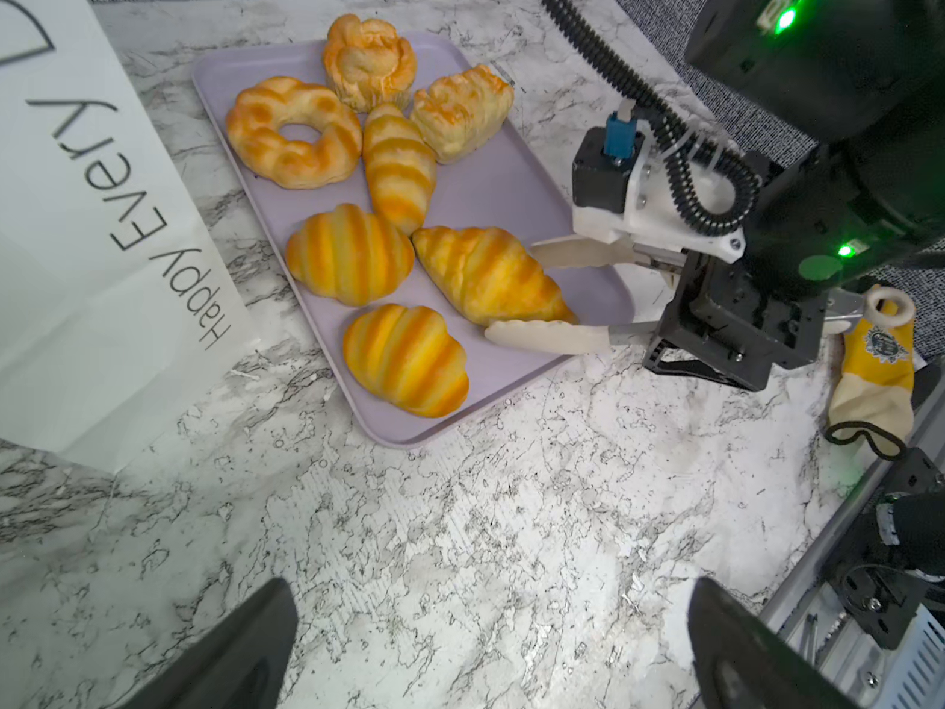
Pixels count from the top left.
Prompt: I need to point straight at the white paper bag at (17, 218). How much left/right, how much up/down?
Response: About 141 mm left and 72 mm up.

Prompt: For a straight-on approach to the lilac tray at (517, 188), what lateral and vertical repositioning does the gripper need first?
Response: 36 mm right and 59 mm up in the gripper's frame.

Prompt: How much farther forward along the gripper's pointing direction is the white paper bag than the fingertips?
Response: The white paper bag is 69 mm ahead.

